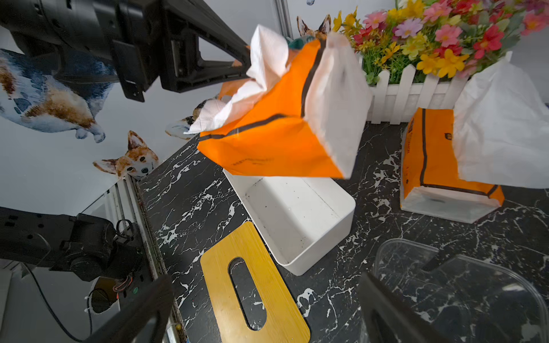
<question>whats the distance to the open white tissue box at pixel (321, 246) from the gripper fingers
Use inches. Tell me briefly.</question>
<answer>7.6in away.</answer>
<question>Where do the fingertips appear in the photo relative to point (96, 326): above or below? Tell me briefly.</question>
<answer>The fingertips appear above point (96, 326) in the photo.</answer>
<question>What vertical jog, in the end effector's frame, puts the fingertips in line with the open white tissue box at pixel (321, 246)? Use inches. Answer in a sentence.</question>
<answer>The gripper should go 4.6in down.</answer>
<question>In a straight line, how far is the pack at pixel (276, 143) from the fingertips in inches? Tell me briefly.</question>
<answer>Roughly 4.0in.</answer>
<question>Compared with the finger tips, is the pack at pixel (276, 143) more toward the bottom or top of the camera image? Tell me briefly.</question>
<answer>The pack at pixel (276, 143) is nearer the top of the camera image than the finger tips.</answer>
